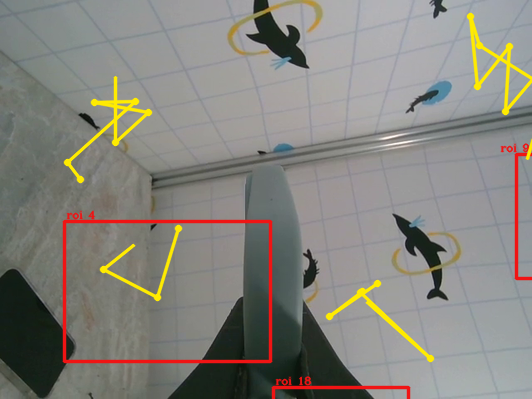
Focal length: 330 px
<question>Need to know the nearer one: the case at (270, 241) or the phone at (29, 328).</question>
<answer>The case</answer>
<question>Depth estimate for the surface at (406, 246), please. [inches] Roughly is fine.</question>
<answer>26 inches</answer>
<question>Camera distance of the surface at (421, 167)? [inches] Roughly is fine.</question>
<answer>28 inches</answer>
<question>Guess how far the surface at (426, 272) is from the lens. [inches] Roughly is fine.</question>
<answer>25 inches</answer>
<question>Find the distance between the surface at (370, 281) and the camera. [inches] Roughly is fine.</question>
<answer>26 inches</answer>
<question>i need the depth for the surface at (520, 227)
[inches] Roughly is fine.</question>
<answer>25 inches</answer>
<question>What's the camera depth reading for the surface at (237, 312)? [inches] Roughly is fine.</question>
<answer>3 inches</answer>
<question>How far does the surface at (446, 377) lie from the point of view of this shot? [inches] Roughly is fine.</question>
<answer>23 inches</answer>
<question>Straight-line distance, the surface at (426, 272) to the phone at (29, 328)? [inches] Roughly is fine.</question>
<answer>26 inches</answer>
